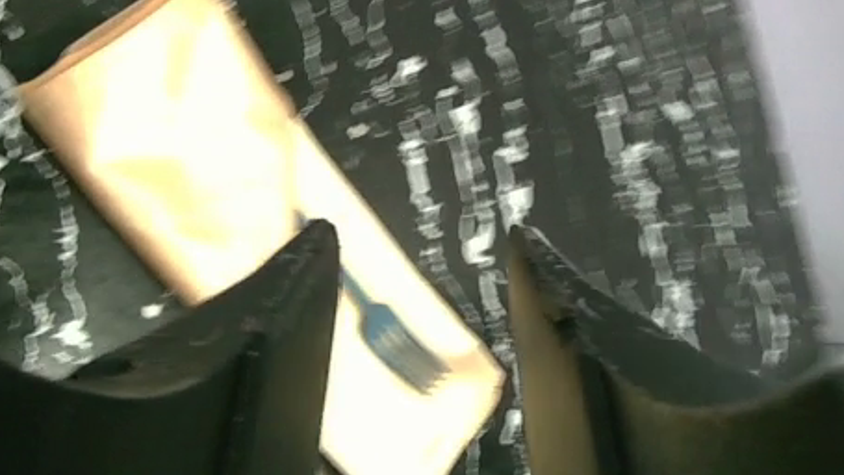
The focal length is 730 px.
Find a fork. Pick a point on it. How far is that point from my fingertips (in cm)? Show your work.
Where the fingertips would meet: pixel (427, 242), depth ≈ 14.9 cm
Fork: pixel (394, 346), depth ≈ 34.9 cm
Forward = object depth - fingertip depth = 34.9 - 14.9 = 20.0 cm
Right of the fingertips ≈ -1.9 cm
Down from the fingertips ≈ 7.6 cm
Total distance = sqrt(forward^2 + right^2 + down^2) = sqrt(20.0^2 + (-1.9)^2 + 7.6^2) = 21.5 cm
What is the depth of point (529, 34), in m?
0.490
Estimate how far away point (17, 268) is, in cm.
26.5
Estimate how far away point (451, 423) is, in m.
0.351
